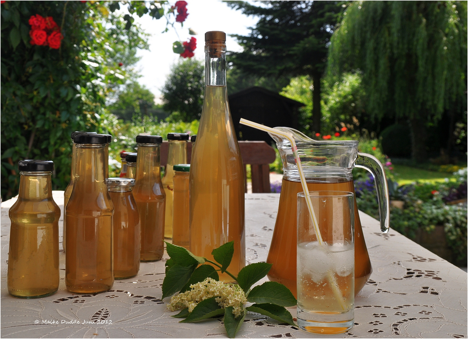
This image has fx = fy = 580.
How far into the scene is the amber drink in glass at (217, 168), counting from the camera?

78.4 centimeters.

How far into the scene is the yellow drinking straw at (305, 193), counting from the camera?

65.7 centimeters.

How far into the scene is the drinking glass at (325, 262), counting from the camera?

65.3 centimeters.

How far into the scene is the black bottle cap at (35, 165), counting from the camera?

70.5 centimeters.

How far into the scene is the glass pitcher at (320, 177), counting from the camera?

74.2 centimeters.

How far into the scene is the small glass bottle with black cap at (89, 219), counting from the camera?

73.7 centimeters.

